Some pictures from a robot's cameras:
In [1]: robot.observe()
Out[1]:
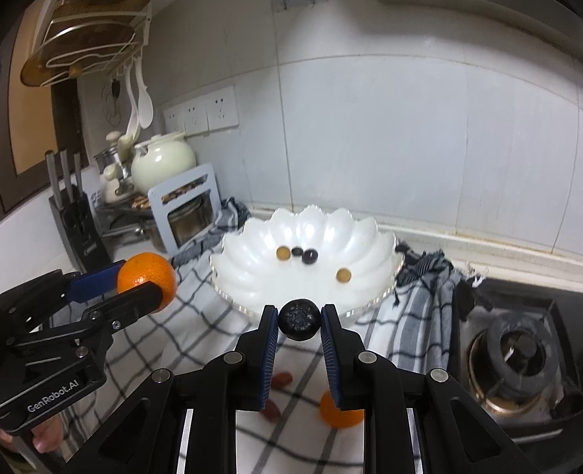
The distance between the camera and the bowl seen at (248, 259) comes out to 41.3 cm.
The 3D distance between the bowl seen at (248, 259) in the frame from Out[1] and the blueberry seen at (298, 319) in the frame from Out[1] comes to 30.8 cm.
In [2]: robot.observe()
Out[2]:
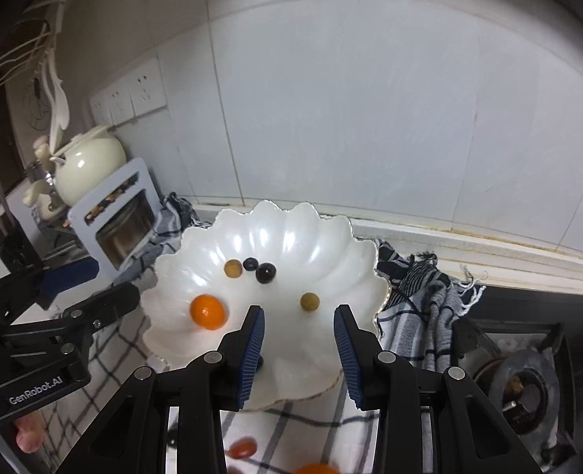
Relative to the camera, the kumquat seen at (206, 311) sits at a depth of 25.5 cm.
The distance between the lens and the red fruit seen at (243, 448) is 16.0 cm.
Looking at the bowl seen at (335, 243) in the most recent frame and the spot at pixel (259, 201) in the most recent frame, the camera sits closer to the bowl seen at (335, 243) in the most recent frame.
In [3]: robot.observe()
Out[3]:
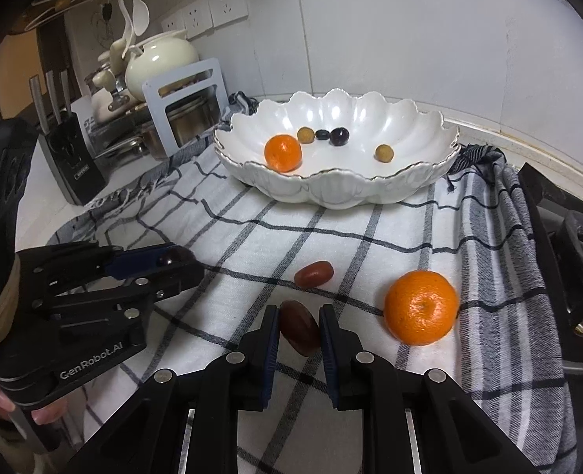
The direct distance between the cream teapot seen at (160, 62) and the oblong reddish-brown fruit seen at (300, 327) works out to 48.0 cm.
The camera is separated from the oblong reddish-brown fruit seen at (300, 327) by 10.9 cm.
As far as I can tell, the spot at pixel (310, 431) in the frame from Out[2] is 17.9 cm from the camera.
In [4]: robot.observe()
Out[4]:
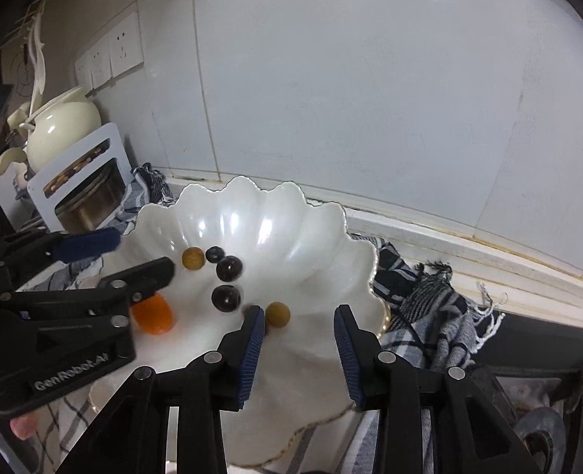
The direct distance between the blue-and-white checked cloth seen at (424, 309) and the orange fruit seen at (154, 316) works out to 24.7 cm.
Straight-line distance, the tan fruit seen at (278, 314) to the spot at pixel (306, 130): 18.4 cm.
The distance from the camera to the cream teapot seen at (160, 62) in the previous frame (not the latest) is 30.7 cm.
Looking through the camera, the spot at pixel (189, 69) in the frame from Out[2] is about 26.9 cm away.
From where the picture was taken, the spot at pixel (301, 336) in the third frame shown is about 10.8 cm away.
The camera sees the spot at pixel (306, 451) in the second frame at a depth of 16.2 cm.
